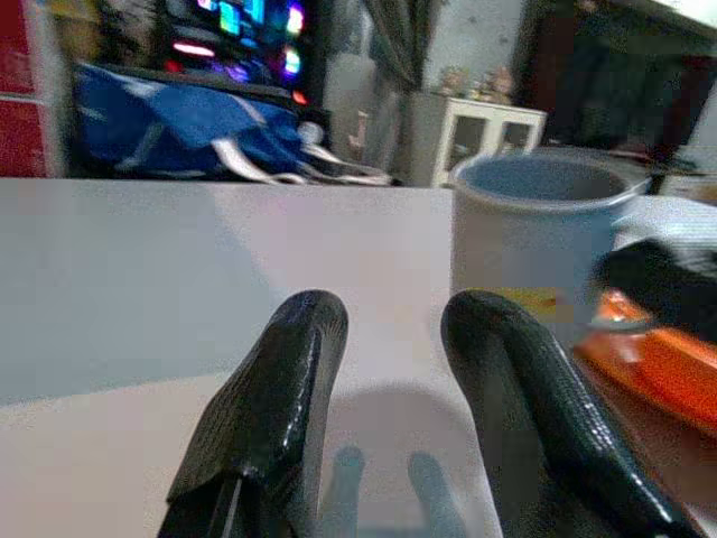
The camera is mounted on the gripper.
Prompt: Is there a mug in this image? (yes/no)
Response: Yes

